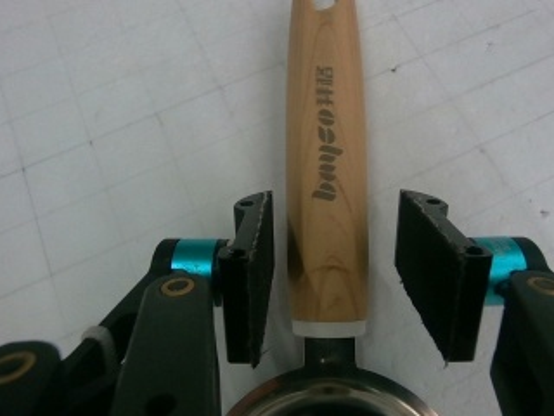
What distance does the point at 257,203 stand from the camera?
9.0 centimetres

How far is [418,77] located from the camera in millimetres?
132

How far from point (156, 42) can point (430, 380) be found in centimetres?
14.7

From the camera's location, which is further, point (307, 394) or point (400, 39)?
point (400, 39)

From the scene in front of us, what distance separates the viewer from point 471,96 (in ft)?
0.420

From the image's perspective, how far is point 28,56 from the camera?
0.145 meters

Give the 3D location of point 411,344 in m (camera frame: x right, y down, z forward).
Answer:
(0.039, 0.039, 0.107)

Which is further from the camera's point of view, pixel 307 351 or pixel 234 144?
pixel 234 144

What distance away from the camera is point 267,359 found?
0.356ft

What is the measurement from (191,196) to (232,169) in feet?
0.053

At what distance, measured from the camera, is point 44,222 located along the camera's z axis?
126mm

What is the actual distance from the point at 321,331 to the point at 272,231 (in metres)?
0.027

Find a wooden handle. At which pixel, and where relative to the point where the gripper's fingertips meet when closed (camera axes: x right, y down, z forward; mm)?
[326, 156], offset (-1, -21, -8)

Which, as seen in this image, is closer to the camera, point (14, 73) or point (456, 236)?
point (456, 236)

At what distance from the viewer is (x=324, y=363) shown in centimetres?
8.5

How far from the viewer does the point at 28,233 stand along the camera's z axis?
125 mm

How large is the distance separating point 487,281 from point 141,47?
139 millimetres

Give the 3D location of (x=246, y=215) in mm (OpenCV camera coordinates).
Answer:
(-7, 2, 85)

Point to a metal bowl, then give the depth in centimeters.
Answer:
[329,399], 8.1 centimeters
